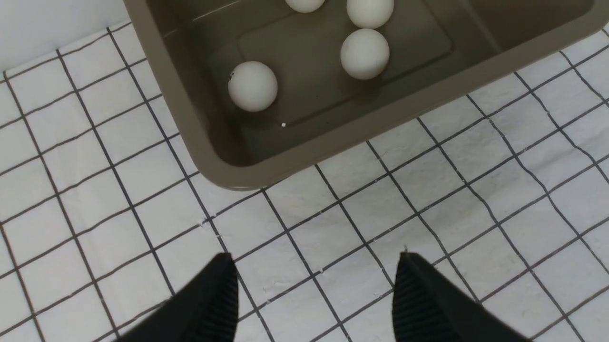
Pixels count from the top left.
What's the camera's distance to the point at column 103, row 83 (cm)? 37.7 cm.
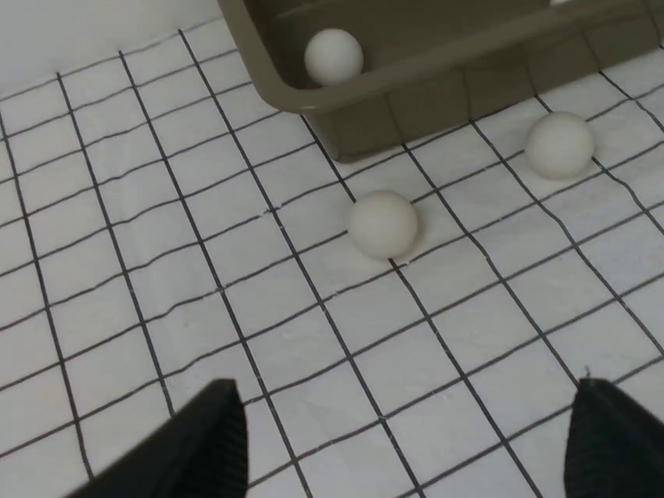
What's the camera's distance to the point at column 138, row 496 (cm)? 8.1 cm.
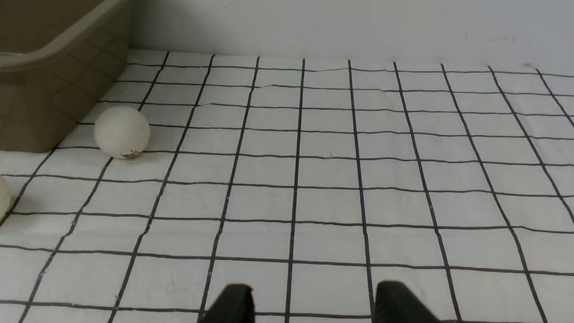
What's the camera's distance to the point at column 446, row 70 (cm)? 56.1 cm.
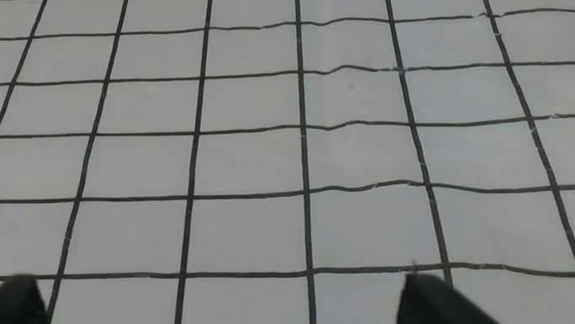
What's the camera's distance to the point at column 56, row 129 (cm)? 34.7 cm.
